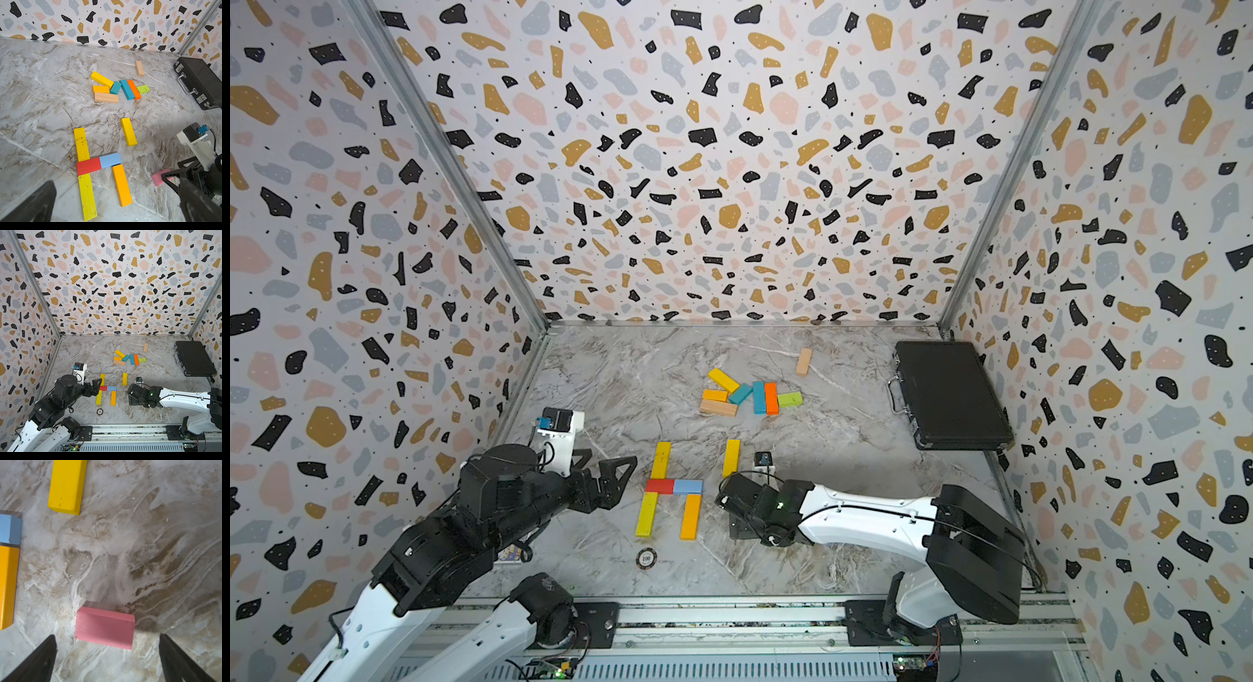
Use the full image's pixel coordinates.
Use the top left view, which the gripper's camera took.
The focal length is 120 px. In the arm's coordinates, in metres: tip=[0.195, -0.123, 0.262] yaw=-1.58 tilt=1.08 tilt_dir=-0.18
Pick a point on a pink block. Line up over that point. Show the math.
Pink block: at (157, 177)
Going straight down, the gripper lands at: (84, 197)
Error right in the picture ≈ 0.198 m
Error up in the picture ≈ 0.046 m
Picture right, in the arm's axes = (cos(yaw), sin(yaw)) = (cos(-1.58), sin(-1.58)) = (-0.009, -1.000)
Picture up, in the arm's axes = (-sin(yaw), cos(yaw)) = (1.000, -0.009)
Move = error right * picture right + error up * picture up = 0.198 * (-0.009, -1.000) + 0.046 * (1.000, -0.009) = (0.044, -0.198) m
Goal = tip + move = (0.195, -0.123) + (0.044, -0.198) = (0.239, -0.321) m
Length of the move = sqrt(0.044^2 + (-0.198)^2) = 0.203 m
Already lined up (within 0.02 m)? 0.203 >= 0.02, so no
